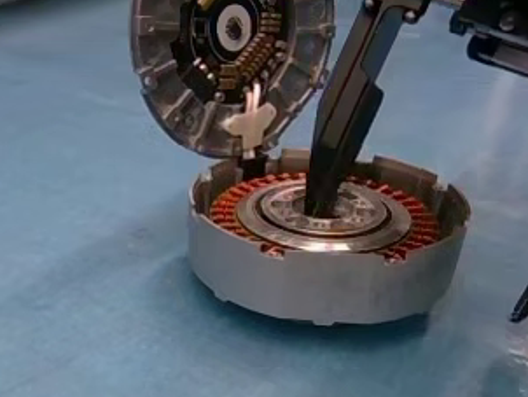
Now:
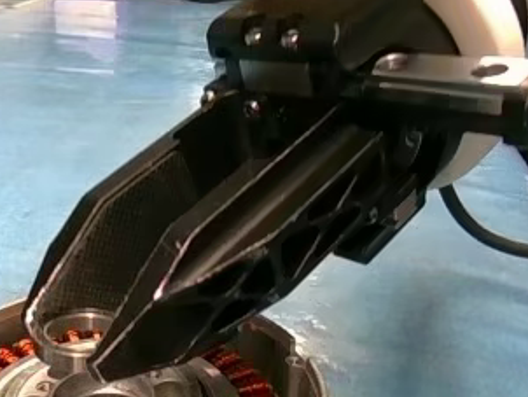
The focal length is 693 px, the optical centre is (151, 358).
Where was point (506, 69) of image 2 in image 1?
out of view
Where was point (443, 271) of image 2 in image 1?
out of view
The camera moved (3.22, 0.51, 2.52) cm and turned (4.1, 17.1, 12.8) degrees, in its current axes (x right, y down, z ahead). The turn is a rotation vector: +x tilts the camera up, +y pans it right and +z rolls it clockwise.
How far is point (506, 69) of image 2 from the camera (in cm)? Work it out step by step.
Match in image 1: out of view, so can't triangulate
Depth: about 11.7 cm
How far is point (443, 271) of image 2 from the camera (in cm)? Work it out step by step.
Match in image 1: out of view, so can't triangulate
Depth: about 27.7 cm
